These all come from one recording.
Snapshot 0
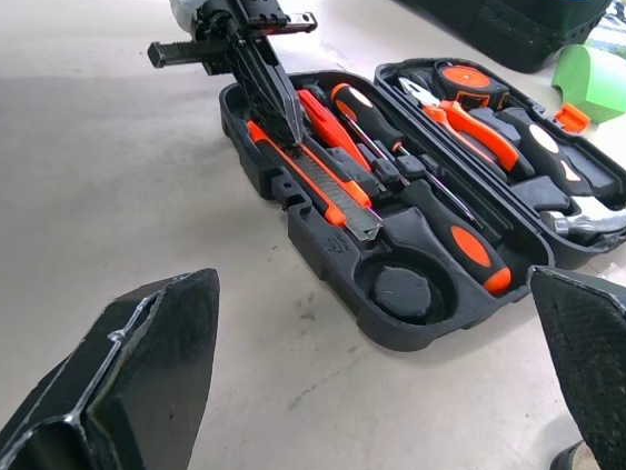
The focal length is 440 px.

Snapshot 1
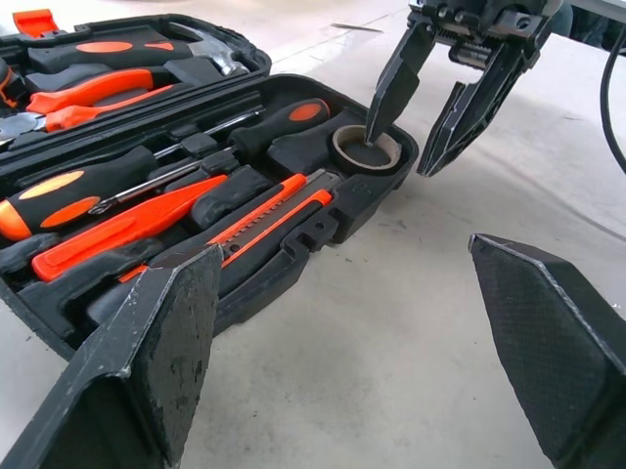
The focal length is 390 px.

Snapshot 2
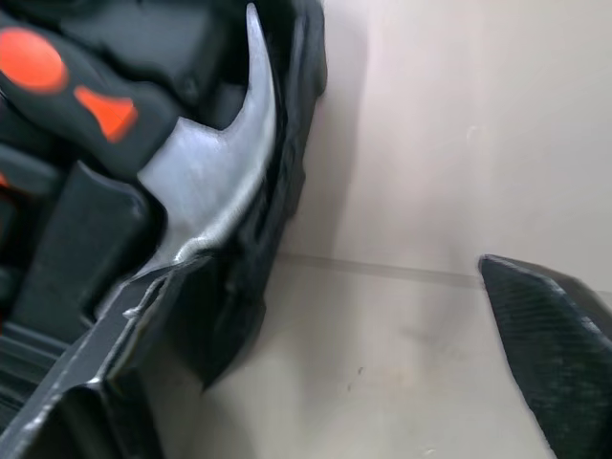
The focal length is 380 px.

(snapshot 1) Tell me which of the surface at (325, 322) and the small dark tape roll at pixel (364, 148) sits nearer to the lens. surface at (325, 322)
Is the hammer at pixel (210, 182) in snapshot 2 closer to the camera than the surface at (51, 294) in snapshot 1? Yes.
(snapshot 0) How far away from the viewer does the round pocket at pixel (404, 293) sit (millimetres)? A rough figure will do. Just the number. 237
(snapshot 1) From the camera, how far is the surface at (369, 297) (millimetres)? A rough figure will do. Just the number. 201
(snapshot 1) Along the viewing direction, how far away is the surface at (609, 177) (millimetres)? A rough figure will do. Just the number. 315
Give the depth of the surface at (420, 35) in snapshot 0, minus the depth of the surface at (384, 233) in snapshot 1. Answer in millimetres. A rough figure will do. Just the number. 262
